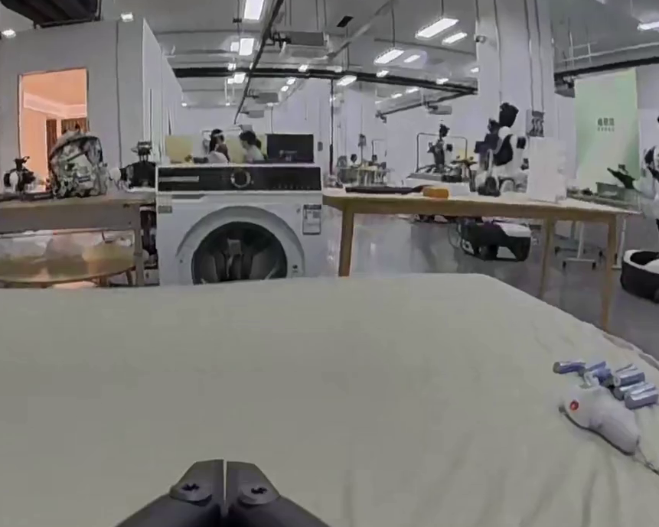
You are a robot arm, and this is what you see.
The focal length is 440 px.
Of the surface at (398,404) and the surface at (582,101), the camera is farther from the surface at (582,101).
In the real scene, the surface at (259,449) and the surface at (398,404) are separated by nineteen centimetres, point to point.
Judging by eye, the surface at (501,125) is four hundred twenty centimetres from the camera.
In terms of distance to the camera, between the surface at (584,267) and the surface at (259,449) the larger belongs to the surface at (584,267).
The depth of the surface at (278,414) is forty-nine centimetres.
The surface at (582,101) lies at a distance from the surface at (501,125) of about one hundred sixty-one centimetres.
